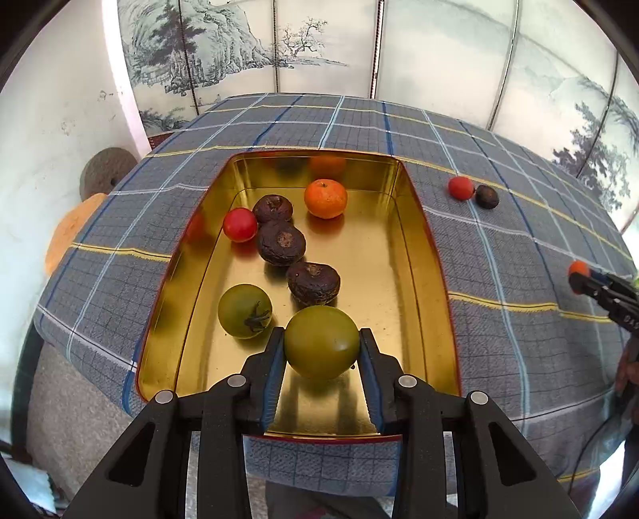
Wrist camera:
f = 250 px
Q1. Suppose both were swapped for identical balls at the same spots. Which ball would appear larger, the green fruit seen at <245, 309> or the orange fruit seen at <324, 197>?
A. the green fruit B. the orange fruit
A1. A. the green fruit

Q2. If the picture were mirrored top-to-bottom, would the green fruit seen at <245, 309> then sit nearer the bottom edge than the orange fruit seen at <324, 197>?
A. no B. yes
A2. A. no

